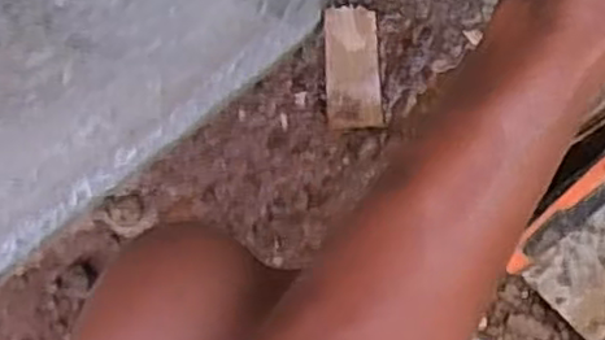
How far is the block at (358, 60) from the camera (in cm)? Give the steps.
Edge pixels: (349, 6), (356, 129)
Real size ≈ 9.8 cm
Size in pixels = sqrt((356 - 349)^2 + (129 - 6)^2) = 123 px
Focal length ≈ 860 px
Distance from the camera = focal length * real size / size in pixels = 860 * 9.8 / 123 = 68.5 cm
